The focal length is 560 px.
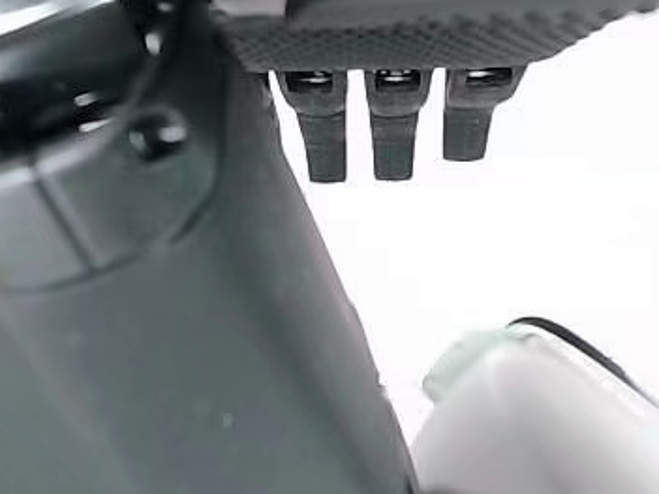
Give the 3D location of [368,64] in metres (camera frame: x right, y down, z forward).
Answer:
(0.006, -0.028, 0.084)

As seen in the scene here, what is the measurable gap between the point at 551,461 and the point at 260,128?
19.4cm

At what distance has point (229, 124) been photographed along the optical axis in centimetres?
6.2

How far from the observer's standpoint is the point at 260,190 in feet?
0.212

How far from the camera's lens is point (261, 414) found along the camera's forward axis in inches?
2.83

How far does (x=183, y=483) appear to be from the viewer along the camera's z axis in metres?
0.072

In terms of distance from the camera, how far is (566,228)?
1.714 ft

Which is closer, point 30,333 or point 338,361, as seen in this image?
point 30,333

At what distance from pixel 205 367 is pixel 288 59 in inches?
1.69

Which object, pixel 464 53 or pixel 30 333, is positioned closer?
pixel 30 333

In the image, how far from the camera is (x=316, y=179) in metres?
0.167

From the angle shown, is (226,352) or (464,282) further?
(464,282)

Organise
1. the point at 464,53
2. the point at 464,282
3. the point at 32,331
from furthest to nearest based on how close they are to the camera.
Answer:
the point at 464,282 → the point at 464,53 → the point at 32,331

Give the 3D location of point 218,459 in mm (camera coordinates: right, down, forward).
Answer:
(-14, 27, 72)

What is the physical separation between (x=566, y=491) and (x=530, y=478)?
1.4cm

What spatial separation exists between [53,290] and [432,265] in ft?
1.730

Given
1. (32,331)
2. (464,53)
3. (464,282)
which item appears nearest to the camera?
(32,331)

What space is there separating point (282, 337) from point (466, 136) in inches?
3.78

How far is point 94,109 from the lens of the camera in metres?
0.060

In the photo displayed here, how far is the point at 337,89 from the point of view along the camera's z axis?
0.124 m

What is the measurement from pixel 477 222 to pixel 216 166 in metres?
0.518

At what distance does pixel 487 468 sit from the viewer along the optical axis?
20.2 cm

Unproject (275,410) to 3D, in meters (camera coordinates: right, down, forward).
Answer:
(-0.007, 0.021, 0.073)
